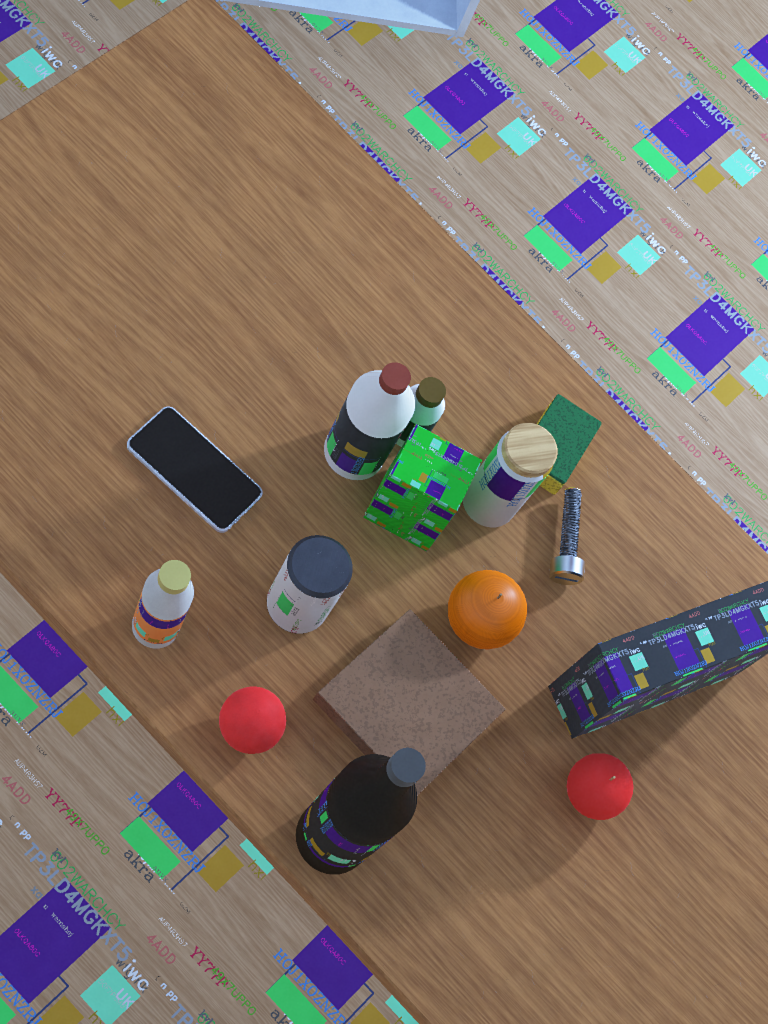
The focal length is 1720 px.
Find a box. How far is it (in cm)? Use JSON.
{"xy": [663, 661], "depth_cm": 170.3}
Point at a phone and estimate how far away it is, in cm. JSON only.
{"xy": [194, 469], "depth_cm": 181.6}
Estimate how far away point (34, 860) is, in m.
2.325
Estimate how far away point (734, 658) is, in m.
1.729
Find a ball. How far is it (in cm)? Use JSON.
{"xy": [252, 720], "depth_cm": 167.0}
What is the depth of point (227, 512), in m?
1.807
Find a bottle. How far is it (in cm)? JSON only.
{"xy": [360, 810], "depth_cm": 151.4}
